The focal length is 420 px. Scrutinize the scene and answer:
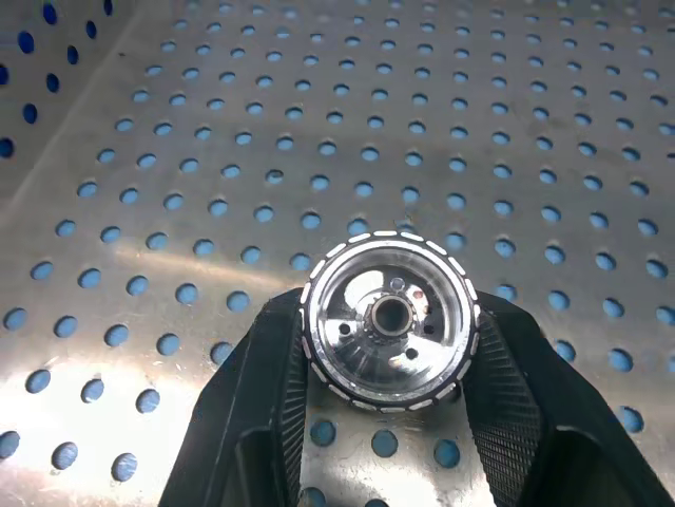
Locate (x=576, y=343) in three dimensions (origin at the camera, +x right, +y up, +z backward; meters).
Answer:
(0.074, -0.027, -0.125)

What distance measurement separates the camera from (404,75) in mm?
182

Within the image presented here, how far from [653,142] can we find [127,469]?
0.219 metres

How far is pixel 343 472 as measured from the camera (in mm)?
106

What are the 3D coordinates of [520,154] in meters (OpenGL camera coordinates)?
(0.074, 0.039, -0.162)

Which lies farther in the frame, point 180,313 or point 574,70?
point 574,70

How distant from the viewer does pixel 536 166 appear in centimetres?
15.9

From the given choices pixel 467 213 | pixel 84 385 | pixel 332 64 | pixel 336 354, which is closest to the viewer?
pixel 336 354

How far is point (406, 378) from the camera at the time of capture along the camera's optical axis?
0.293 ft

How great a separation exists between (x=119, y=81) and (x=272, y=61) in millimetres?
67

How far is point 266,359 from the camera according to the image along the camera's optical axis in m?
0.071

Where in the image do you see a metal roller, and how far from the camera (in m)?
(389, 322), 0.090 m

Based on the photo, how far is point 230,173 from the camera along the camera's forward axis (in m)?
0.157

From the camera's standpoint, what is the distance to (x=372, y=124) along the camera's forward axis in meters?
0.169

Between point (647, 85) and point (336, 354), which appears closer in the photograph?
point (336, 354)

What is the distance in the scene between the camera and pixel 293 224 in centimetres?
14.5

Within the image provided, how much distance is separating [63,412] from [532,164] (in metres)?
0.176

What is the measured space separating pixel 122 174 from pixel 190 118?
0.117 feet
